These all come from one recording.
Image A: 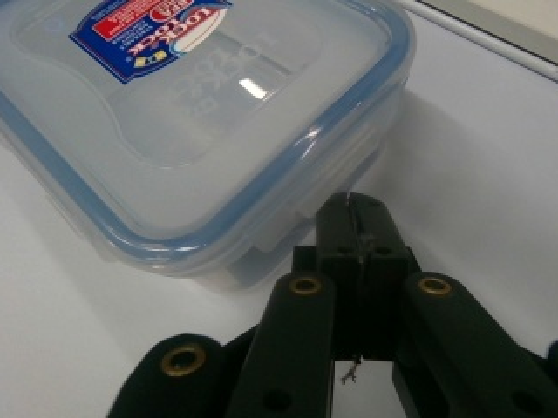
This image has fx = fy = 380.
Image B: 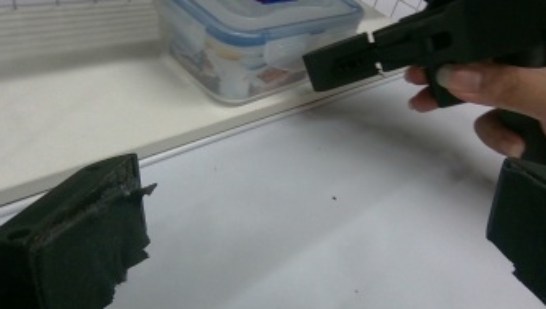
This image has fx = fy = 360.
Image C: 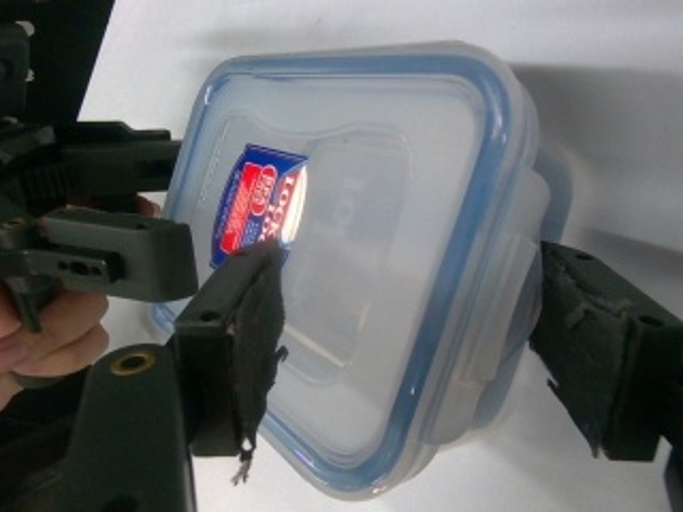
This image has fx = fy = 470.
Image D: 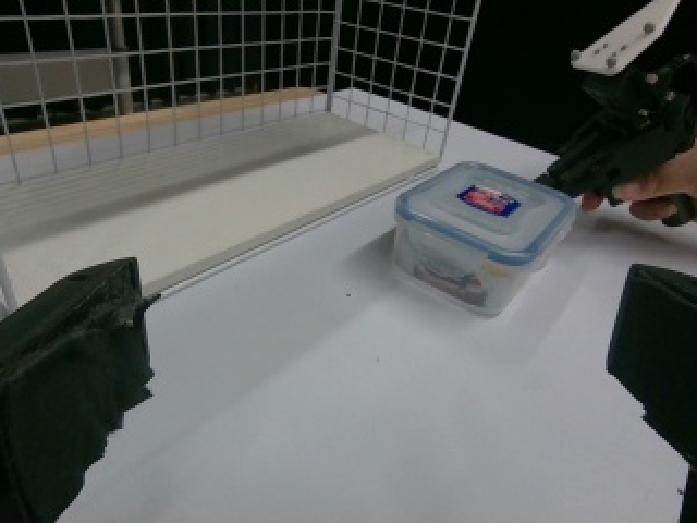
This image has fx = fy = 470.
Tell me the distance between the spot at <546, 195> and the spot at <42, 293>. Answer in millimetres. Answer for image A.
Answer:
171 millimeters
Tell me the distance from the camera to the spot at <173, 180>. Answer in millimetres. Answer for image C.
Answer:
163 millimeters
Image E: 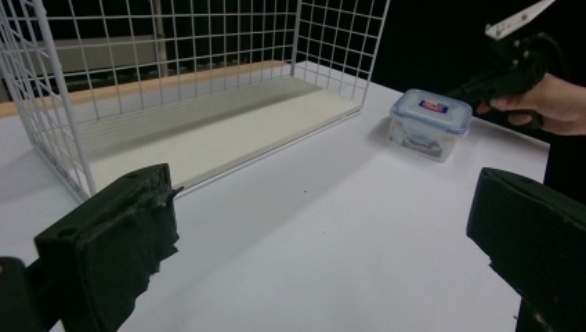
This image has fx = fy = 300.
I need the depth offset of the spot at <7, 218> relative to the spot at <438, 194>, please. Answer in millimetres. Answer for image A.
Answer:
28 millimeters
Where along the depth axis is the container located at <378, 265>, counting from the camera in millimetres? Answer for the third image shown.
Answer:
92 millimeters
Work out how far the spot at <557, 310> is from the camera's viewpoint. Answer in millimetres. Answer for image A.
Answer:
101 millimeters
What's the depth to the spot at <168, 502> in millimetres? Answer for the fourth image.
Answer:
177 millimeters
